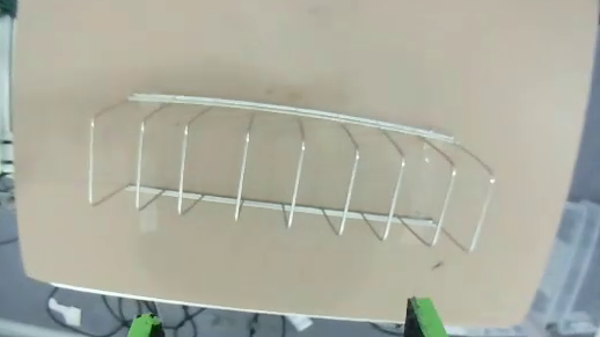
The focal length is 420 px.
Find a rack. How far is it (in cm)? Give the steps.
Location: (381, 147)
Endpoints: (283, 223), (298, 108)
Size in pixels = sqrt((298 - 283)^2 + (223 - 108)^2) = 116 px
True size: about 10.9 cm
Distance = focal length * true size / size in pixels = 420 * 10.9 / 116 = 39.5 cm
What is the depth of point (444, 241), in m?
0.414
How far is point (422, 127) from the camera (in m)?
0.376
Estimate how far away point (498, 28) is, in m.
0.343
